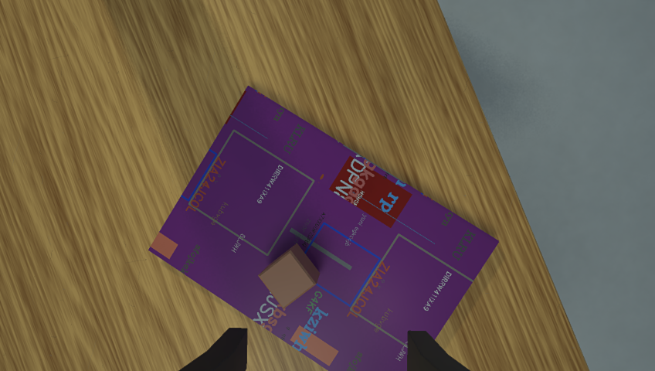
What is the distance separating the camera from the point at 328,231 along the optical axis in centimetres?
26.7

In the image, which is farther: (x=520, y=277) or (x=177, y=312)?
(x=177, y=312)

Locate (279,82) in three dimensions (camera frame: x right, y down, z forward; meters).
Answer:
(-0.041, -0.090, 0.279)

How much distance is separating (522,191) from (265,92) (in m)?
0.807

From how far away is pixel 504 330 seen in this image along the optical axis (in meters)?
0.266

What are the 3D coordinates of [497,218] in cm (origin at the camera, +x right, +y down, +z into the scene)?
(14.2, 2.7, 26.6)

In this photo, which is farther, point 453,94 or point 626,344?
point 626,344

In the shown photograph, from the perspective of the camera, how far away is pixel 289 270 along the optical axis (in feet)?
0.778

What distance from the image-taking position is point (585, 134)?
83.3cm

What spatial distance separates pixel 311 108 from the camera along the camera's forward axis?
0.909 ft

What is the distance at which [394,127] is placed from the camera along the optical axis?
27.2 cm

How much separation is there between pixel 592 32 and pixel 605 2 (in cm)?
8.2

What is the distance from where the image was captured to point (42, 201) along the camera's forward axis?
295mm

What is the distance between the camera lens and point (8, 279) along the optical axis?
11.71 inches

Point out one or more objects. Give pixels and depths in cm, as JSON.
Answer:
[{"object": "book", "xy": [340, 226], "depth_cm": 26.6}, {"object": "cube", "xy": [290, 276], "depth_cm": 23.7}]

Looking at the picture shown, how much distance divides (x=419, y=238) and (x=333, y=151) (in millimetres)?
100

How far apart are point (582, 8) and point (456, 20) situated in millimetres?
321

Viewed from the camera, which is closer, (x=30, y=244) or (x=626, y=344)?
(x=30, y=244)
